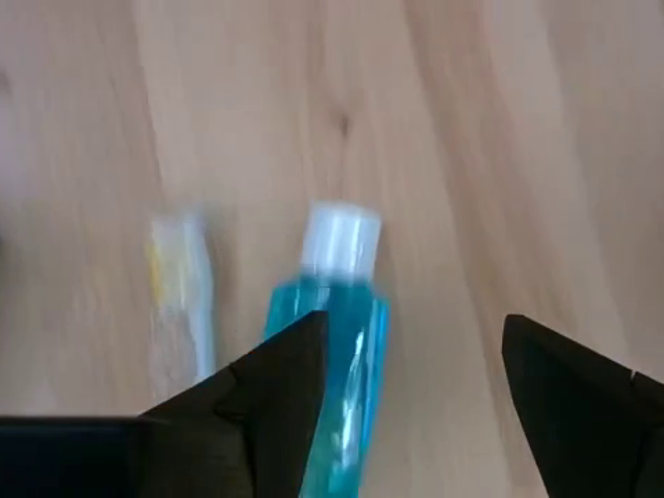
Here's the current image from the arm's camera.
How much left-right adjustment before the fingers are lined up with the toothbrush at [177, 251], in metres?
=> 0.079 m left
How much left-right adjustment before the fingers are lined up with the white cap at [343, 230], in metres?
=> 0.020 m left
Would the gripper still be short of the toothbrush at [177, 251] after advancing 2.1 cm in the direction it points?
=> Yep
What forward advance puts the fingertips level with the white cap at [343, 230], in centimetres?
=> 4.1 cm
